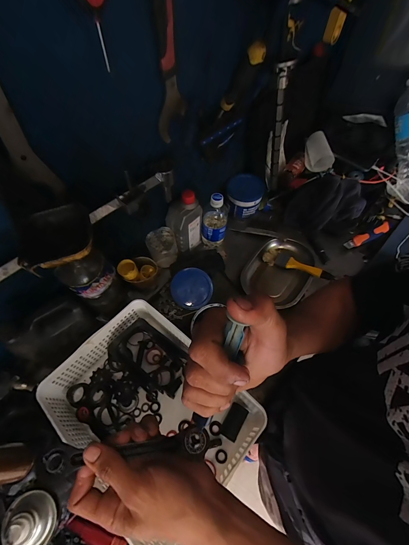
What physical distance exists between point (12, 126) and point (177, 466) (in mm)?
423

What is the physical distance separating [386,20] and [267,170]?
348 millimetres

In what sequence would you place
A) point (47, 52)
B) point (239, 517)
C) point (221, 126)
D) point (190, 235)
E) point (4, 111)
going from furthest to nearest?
point (190, 235) > point (221, 126) > point (47, 52) > point (4, 111) > point (239, 517)

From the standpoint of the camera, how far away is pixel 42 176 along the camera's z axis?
358 mm

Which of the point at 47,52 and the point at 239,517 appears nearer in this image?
the point at 239,517

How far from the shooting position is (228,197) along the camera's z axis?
733 millimetres

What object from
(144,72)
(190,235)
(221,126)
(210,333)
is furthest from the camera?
(190,235)

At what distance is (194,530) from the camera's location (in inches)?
8.87

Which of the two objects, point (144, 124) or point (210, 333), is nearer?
point (210, 333)

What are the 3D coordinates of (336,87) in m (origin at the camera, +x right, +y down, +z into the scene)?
(0.333, -0.469, 0.656)

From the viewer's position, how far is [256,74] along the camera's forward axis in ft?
1.646

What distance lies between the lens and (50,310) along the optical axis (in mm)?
439

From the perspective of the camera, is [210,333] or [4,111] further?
[4,111]

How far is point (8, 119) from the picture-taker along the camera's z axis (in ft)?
0.984

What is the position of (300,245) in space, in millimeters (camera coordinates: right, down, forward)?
(263, -73, 709)

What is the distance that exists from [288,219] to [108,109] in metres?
0.538

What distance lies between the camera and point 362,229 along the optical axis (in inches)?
30.24

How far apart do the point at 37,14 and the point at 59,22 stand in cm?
2.2

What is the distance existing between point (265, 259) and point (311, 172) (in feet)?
1.078

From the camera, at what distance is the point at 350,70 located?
582 mm

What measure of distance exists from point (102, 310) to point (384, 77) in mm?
921

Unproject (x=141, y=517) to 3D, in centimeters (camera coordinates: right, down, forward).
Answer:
(-5.4, 21.0, 22.3)

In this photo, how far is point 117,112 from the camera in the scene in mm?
410
